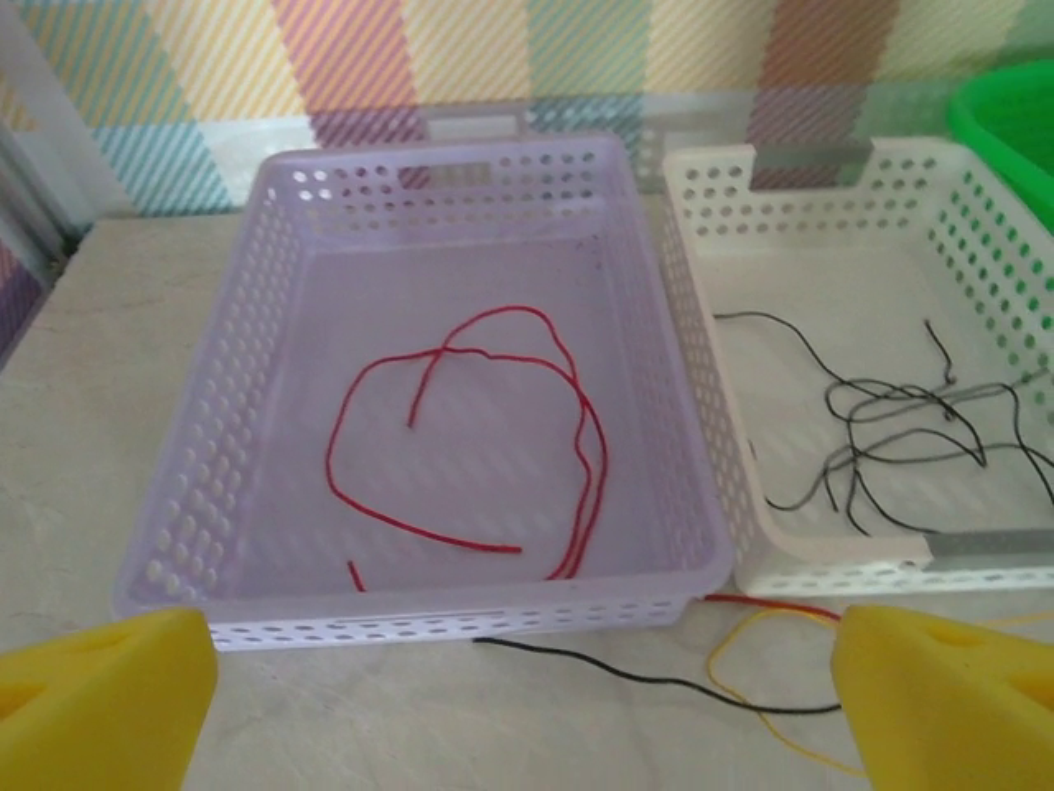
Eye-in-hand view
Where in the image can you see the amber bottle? I don't see an amber bottle.
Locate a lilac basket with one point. (214, 478)
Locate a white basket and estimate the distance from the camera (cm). (725, 412), 31 centimeters
